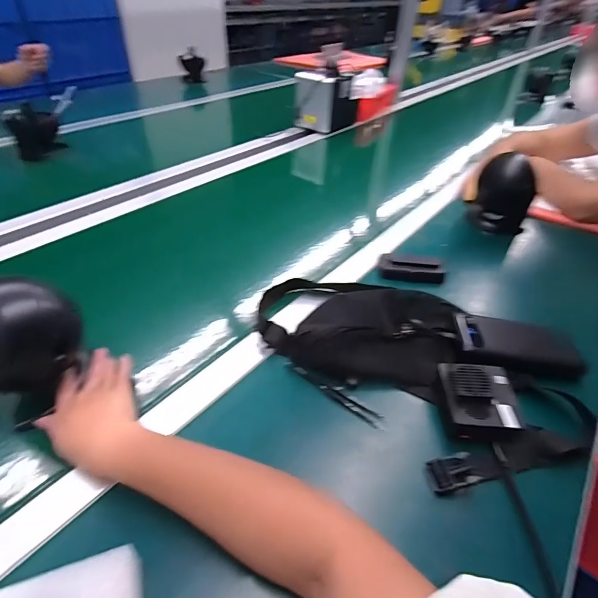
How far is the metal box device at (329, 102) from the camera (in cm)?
115.7
